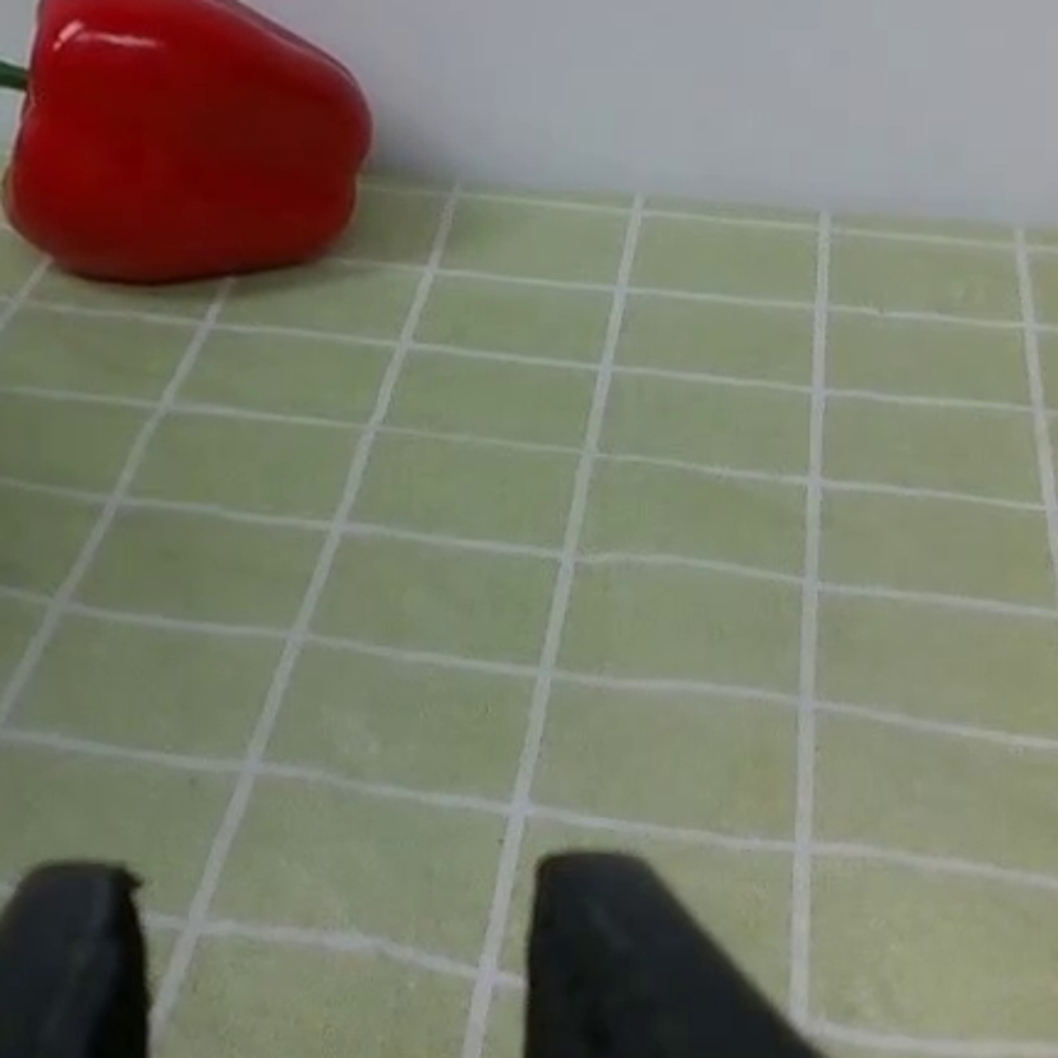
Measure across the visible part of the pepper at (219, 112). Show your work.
Physical span ≈ 8.7 cm
Edge pixels: (13, 145), (360, 91)
Span in the image = √((360 - 13)² + (145 - 91)²) = 351 px
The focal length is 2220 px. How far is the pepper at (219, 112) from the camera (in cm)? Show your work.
Distance = focal length × physical span / span in the image = 2220 × 8.7 / 351 = 55.0 cm
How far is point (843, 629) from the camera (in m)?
0.43
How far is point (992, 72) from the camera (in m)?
0.56
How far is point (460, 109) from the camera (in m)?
0.60
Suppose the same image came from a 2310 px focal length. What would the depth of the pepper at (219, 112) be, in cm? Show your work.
Distance = focal length × physical span / span in the image = 2310 × 8.7 / 351 = 57.3 cm
